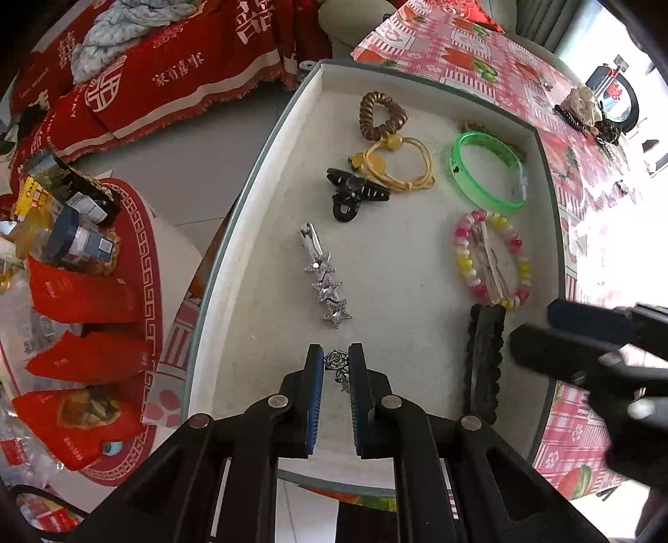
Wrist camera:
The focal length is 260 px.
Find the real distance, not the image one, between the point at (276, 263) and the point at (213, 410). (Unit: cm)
10.3

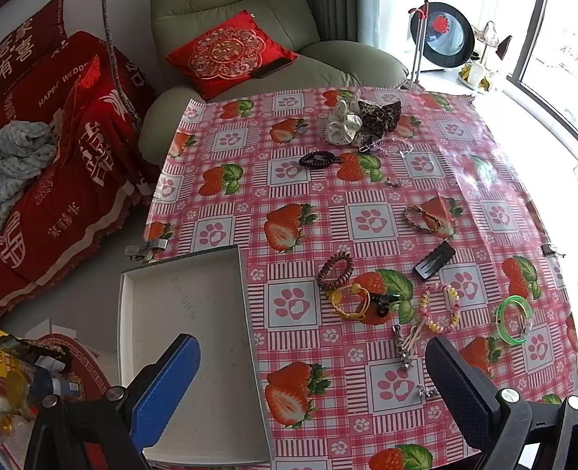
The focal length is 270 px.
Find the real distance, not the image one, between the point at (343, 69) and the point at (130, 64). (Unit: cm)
120.0

